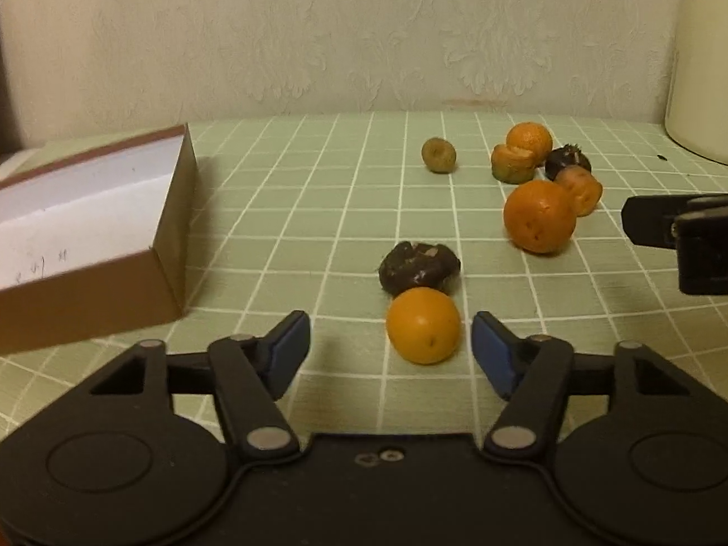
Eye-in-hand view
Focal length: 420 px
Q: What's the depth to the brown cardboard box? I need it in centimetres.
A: 25.1cm
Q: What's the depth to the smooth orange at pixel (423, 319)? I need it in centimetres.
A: 16.5cm
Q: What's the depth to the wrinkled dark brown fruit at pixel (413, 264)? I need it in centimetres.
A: 20.0cm
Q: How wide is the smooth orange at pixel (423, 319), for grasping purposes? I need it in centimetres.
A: 3.1cm
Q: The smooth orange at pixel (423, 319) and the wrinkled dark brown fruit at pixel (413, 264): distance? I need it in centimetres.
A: 4.0cm
